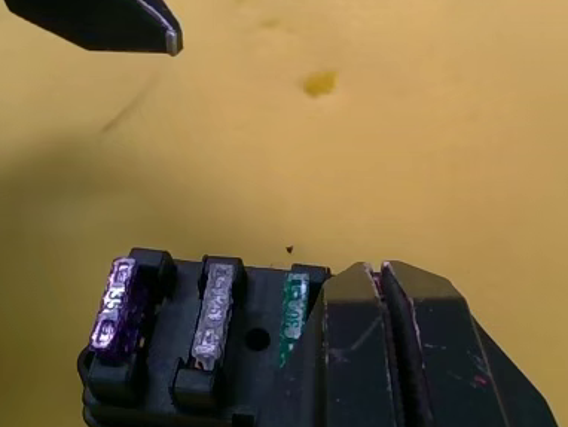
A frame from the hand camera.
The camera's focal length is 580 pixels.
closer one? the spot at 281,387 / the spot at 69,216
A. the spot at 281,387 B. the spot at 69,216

A

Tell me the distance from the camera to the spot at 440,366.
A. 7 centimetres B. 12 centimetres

A

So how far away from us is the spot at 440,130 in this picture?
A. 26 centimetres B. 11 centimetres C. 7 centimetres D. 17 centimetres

D

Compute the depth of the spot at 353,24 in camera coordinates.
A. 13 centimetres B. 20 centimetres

B

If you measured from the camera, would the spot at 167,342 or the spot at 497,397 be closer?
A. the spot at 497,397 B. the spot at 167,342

A

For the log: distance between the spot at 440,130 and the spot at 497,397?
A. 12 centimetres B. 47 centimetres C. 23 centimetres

A

